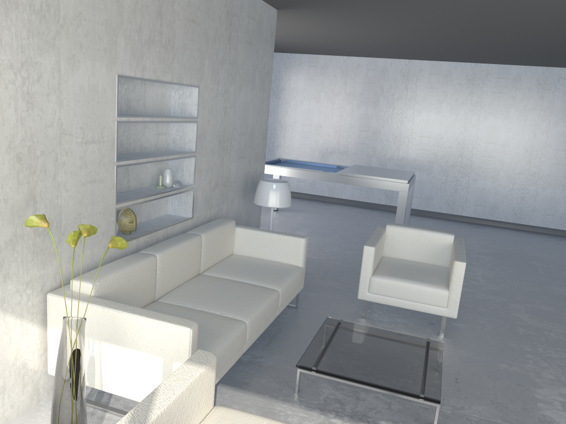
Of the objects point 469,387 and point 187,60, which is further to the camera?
point 187,60

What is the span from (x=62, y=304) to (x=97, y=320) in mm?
210

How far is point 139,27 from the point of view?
2809 mm

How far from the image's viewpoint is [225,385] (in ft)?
9.18

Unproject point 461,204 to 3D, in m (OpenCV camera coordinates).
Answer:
(2.89, -0.12, 7.95)

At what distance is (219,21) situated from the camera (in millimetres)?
3700

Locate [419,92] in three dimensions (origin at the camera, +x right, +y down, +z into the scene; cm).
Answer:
(219, -192, 787)

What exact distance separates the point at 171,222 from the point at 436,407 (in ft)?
7.00

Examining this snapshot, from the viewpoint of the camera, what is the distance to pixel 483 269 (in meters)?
5.50

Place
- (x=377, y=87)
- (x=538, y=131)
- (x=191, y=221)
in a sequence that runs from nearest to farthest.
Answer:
(x=191, y=221), (x=538, y=131), (x=377, y=87)

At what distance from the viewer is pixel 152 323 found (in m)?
2.22

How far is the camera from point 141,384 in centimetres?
229

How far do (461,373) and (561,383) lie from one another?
2.09ft

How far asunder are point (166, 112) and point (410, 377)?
244 centimetres

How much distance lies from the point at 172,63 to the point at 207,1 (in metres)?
0.64

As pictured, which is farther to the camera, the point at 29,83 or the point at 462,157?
the point at 462,157

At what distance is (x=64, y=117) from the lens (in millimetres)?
2377

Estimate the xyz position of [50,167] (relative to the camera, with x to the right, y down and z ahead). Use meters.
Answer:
(-1.11, -0.21, 2.33)

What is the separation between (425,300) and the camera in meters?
3.66

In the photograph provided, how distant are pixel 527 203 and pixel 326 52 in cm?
395

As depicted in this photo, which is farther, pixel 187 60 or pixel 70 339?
pixel 187 60

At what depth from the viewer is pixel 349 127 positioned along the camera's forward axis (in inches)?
328

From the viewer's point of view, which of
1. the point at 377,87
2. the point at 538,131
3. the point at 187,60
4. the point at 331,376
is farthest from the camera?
the point at 377,87
